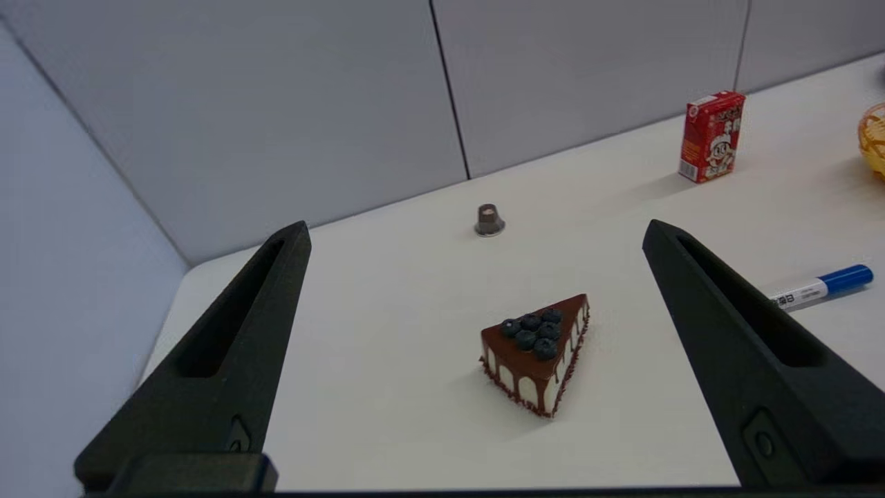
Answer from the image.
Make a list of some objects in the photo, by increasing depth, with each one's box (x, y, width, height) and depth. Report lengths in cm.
- chocolate cake slice: [481, 294, 108, 123]; 31.8 cm
- blue marker pen: [769, 265, 104, 45]; 34.5 cm
- red snack box: [679, 91, 66, 92]; 46.4 cm

